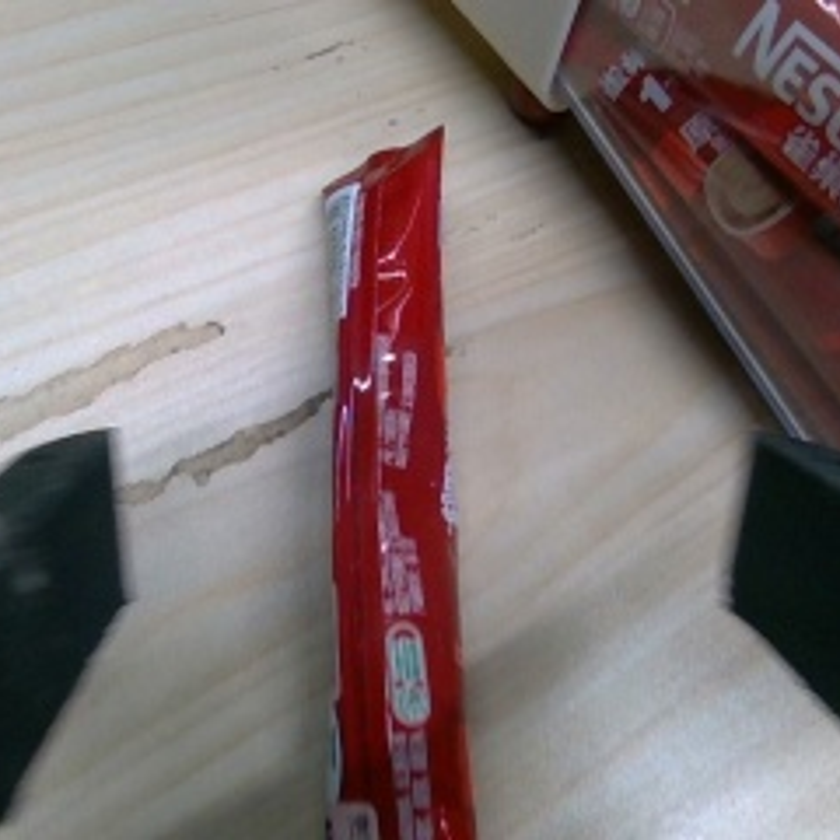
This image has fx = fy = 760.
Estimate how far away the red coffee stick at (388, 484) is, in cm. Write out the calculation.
Real size ≈ 1.9 cm
Edges: (335, 485), (451, 484)
Size in pixels = sqrt((451 - 335)^2 + (485 - 484)^2) = 116 px
Depth = focal length * real size / size in pixels = 760 * 1.9 / 116 = 12.4 cm
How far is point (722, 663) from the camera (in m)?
0.125
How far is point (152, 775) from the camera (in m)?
0.112
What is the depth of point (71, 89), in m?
0.166
